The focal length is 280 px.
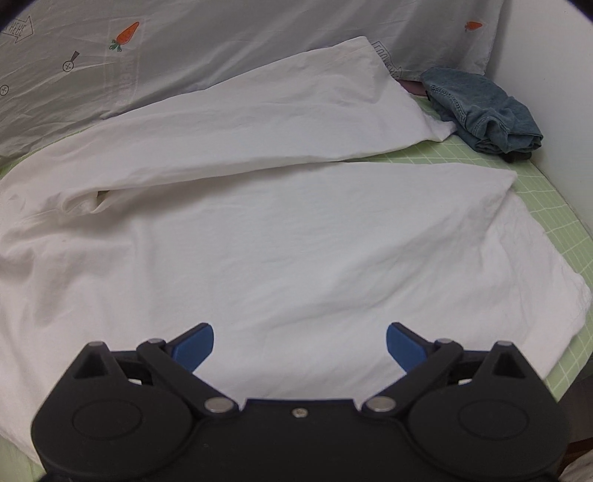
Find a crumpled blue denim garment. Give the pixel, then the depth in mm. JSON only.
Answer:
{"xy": [486, 111], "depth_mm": 396}

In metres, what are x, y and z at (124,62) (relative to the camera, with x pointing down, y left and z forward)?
(-0.410, 0.380, 0.373)

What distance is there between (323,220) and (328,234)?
17 mm

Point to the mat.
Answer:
(549, 208)

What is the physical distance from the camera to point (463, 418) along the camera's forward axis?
0.153 ft

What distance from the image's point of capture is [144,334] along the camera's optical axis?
18.3 centimetres

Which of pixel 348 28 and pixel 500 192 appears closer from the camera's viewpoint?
pixel 500 192

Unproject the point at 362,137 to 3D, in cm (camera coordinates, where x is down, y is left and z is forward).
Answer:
(-17.5, -8.4, 36.9)

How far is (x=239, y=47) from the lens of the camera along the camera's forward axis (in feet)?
1.406

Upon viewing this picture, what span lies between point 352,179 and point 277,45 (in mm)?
391

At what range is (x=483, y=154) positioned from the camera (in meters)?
0.454

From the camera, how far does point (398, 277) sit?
0.246m

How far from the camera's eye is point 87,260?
198mm

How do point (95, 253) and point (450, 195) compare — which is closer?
point (95, 253)

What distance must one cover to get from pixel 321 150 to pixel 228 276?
196 millimetres

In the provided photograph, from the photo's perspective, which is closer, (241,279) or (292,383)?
(292,383)

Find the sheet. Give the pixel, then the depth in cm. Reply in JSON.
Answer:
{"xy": [222, 45], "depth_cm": 41.7}

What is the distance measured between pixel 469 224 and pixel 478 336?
0.143m

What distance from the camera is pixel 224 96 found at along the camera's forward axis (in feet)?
1.537

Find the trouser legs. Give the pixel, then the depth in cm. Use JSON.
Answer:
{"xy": [297, 241], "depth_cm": 25.4}

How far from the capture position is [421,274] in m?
0.251
